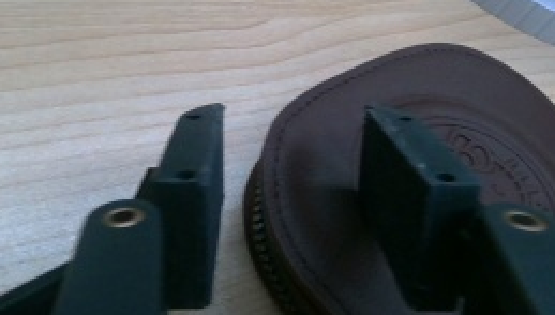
In the actual world, the point at (485,174) is how far from the pouch seen at (459,86) (inches)?
Answer: 1.2 in
Along the viewing direction, how far away is the pouch seen at (459,86) (inches)?
Answer: 5.6 in
What's the distance from my viewpoint to the point at (485,174) (inches)?
Answer: 5.0 in
Which one is deeper in the image, the point at (320,286) or the point at (91,260)?
Answer: The point at (320,286)
